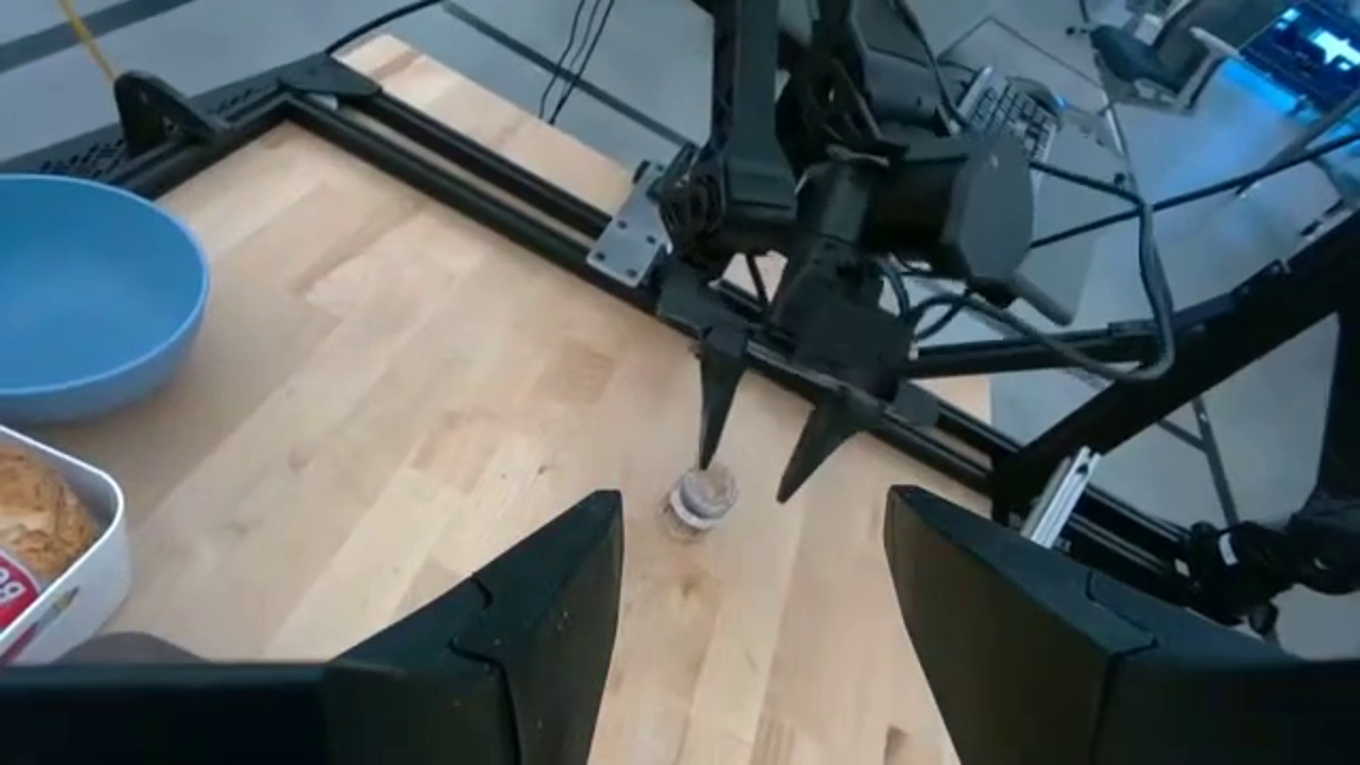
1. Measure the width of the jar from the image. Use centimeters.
3.9cm
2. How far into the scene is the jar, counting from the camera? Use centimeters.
46.4cm
